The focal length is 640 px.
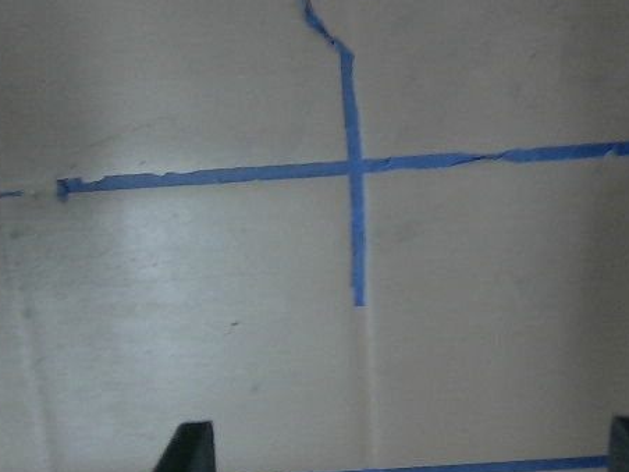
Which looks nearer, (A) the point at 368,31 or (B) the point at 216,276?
(A) the point at 368,31

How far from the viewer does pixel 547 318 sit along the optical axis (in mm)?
464

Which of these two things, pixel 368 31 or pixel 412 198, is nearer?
pixel 368 31

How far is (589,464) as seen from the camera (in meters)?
0.494

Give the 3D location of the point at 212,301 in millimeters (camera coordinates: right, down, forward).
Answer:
(-74, 47, 479)

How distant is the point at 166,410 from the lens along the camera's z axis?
0.505m

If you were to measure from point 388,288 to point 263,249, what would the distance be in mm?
95

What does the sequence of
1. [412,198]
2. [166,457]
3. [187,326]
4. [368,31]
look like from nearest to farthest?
[166,457] → [368,31] → [412,198] → [187,326]

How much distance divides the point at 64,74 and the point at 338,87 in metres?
0.185

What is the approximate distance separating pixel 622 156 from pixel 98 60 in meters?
0.365

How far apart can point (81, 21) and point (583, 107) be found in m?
0.343

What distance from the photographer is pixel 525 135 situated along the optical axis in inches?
16.95

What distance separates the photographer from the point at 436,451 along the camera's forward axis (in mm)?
500

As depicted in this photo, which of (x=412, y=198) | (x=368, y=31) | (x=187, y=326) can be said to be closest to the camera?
(x=368, y=31)

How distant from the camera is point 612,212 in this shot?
440mm

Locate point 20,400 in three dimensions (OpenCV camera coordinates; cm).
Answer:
(-22.1, 12.3, 51.1)

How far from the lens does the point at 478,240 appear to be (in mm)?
453

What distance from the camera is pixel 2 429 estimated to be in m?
0.519

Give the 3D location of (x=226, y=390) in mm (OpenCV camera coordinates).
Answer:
(-66, 115, 497)

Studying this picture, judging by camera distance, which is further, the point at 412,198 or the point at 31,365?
the point at 31,365

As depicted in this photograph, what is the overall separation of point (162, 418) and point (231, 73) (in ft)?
0.868

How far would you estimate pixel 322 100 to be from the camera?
43.5 centimetres

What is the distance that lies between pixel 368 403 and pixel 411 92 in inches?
9.19
